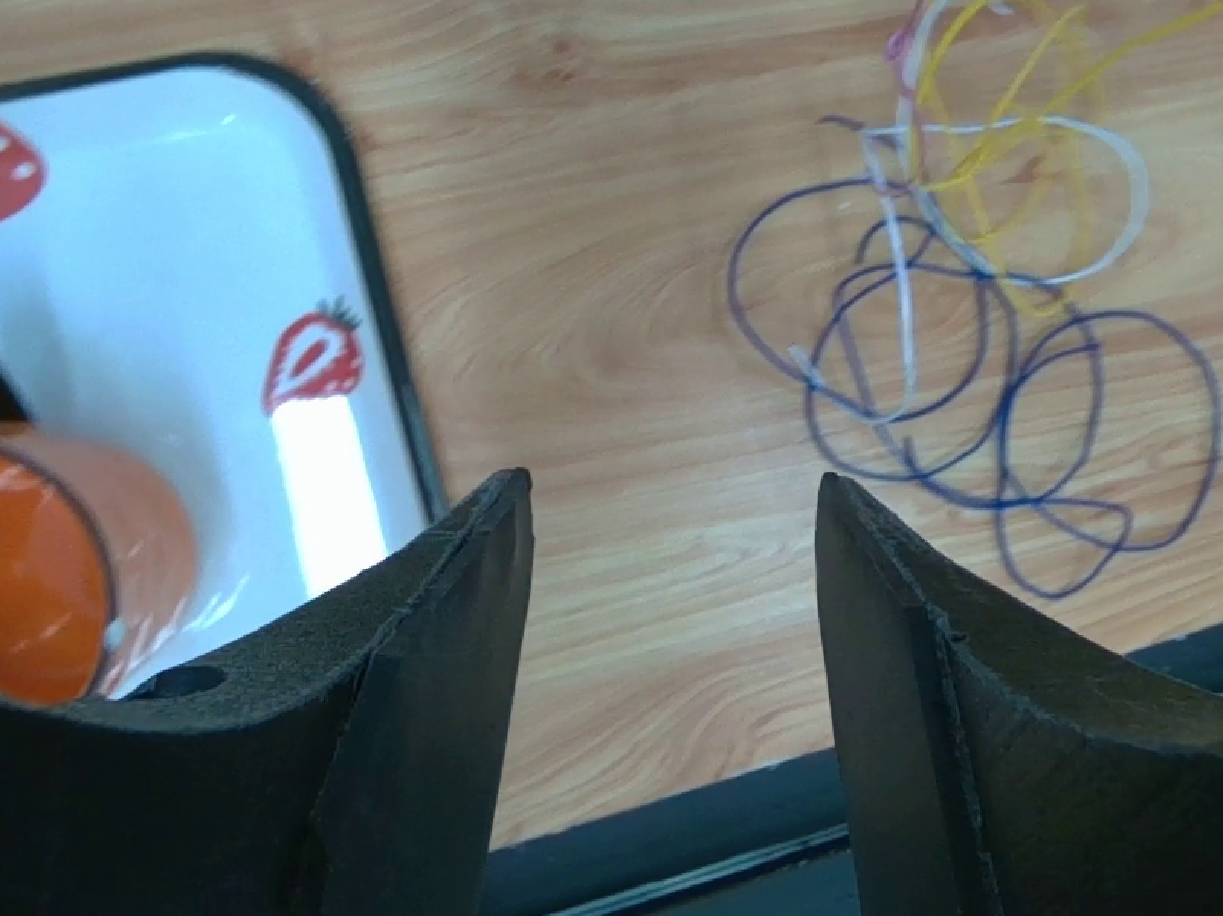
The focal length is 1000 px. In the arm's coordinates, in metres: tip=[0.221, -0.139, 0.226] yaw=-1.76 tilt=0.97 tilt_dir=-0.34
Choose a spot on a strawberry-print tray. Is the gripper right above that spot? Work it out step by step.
Strawberry-print tray: at (110, 211)
Going straight down, the gripper lands at: (550, 475)
Error right in the picture ≈ -0.149 m
Error up in the picture ≈ 0.087 m
Picture right, in the arm's axes = (cos(yaw), sin(yaw)) = (cos(-1.76), sin(-1.76)) = (-0.188, -0.982)
Picture up, in the arm's axes = (-sin(yaw), cos(yaw)) = (0.982, -0.188)
Move = error right × picture right + error up × picture up = -0.149 × (-0.188, -0.982) + 0.087 × (0.982, -0.188) = (0.113, 0.130) m
New position = tip + move = (0.221, -0.139) + (0.113, 0.130) = (0.334, -0.009) m
Length of the move = √(0.113² + 0.130²) = 0.172 m
Lined up (within 0.02 m)? 0.172 ≥ 0.02, so no
